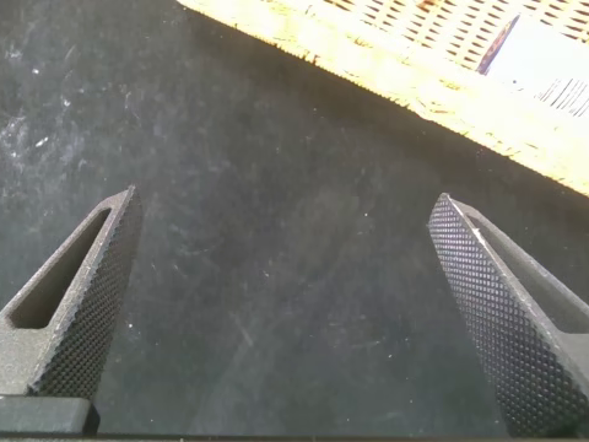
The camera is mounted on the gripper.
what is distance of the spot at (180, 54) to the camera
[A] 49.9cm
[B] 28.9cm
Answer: [B]
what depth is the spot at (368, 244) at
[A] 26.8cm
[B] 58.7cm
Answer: [A]
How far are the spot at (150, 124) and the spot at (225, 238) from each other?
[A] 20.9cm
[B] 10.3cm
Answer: [B]
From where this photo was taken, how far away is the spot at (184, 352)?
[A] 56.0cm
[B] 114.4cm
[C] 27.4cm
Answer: [C]
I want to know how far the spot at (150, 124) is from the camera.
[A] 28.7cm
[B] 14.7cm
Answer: [A]
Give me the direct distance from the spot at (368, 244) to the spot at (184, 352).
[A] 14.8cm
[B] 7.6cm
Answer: [A]
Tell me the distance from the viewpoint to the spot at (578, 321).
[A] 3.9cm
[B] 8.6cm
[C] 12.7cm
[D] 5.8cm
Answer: [B]
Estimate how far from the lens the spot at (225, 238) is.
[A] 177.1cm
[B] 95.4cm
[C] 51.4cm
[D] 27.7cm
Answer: [D]
